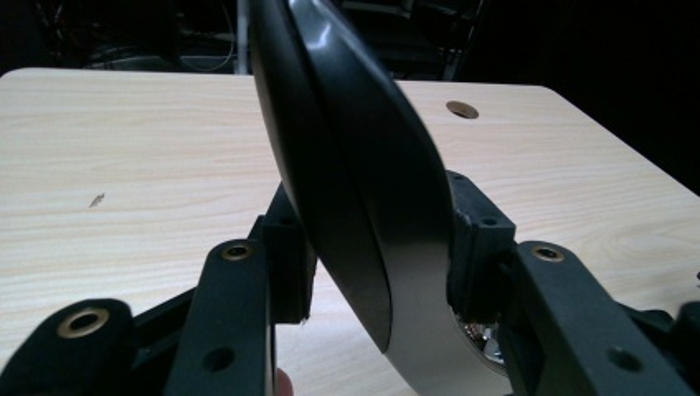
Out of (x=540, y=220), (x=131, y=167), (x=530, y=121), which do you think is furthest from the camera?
(x=530, y=121)

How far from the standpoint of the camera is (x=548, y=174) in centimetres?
44.5

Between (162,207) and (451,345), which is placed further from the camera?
(162,207)

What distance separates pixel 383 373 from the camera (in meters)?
0.228

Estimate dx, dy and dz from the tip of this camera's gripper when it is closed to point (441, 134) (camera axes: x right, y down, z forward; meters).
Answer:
(0.108, -0.084, 0.349)

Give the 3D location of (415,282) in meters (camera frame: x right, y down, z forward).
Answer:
(0.014, 0.019, 0.079)

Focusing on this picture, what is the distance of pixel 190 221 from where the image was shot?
0.930 ft

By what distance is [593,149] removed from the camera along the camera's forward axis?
0.520m

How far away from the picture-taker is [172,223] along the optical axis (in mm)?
278

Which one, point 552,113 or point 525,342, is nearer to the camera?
point 525,342

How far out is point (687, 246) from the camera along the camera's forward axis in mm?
393

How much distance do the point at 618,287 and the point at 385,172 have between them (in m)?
0.365

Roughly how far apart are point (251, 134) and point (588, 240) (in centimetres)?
36.8

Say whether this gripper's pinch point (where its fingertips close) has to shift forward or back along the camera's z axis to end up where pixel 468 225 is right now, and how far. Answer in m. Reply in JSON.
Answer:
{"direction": "back", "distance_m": 0.029}

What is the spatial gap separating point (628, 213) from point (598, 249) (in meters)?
0.101

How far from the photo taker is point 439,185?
0.067 meters

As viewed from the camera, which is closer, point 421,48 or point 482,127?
point 482,127

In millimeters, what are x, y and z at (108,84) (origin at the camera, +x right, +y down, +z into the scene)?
(-269, -126, 395)

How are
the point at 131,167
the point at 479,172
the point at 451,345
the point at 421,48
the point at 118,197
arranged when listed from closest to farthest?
the point at 451,345 → the point at 118,197 → the point at 131,167 → the point at 479,172 → the point at 421,48

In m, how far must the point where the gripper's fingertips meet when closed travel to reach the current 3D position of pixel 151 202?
0.246

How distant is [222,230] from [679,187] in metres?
0.589

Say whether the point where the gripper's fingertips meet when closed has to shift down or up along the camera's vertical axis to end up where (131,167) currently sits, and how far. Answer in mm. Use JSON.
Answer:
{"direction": "up", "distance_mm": 29}

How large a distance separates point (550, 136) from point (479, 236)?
20.63 inches

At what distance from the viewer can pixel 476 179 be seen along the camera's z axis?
15.93 inches

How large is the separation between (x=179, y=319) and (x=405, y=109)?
5.9 centimetres

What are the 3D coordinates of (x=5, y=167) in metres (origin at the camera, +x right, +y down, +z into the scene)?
(-0.276, -0.025, 0.286)

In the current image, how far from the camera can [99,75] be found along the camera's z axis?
40.6 centimetres
